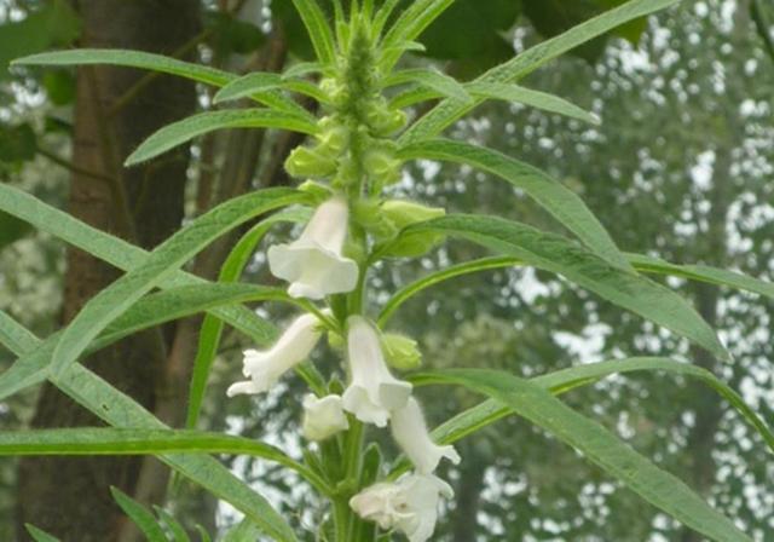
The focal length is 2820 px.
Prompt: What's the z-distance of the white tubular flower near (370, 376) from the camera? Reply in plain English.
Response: Roughly 686 millimeters from the viewpoint.

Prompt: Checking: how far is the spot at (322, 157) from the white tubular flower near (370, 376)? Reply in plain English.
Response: 61 millimeters or so.

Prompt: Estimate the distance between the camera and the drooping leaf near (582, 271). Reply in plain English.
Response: I'd estimate 644 millimeters.

